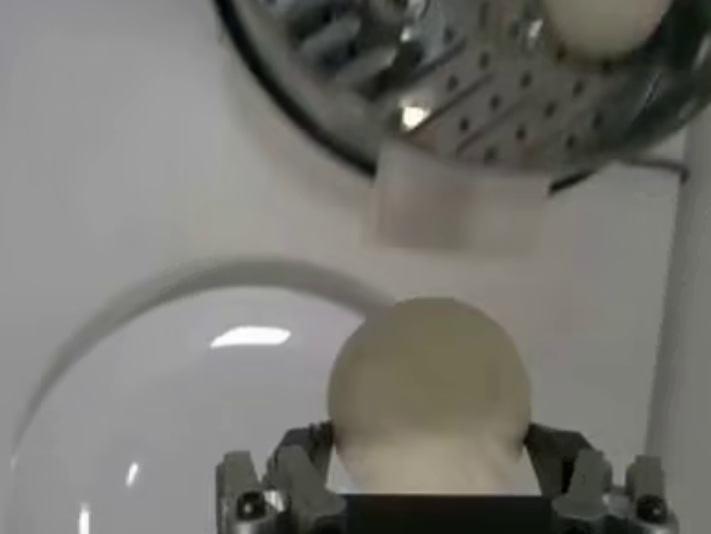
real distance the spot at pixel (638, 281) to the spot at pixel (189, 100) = 38 cm
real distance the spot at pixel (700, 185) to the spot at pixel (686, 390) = 18 cm
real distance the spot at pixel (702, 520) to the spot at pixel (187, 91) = 51 cm
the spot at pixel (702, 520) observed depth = 45 cm
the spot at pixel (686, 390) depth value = 48 cm
